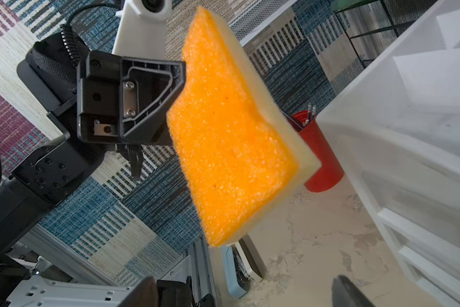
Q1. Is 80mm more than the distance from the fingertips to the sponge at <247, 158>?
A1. yes

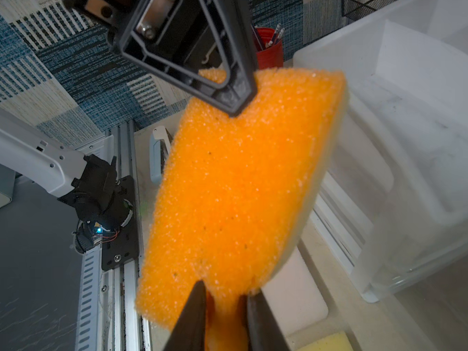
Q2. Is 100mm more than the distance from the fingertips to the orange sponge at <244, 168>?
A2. yes

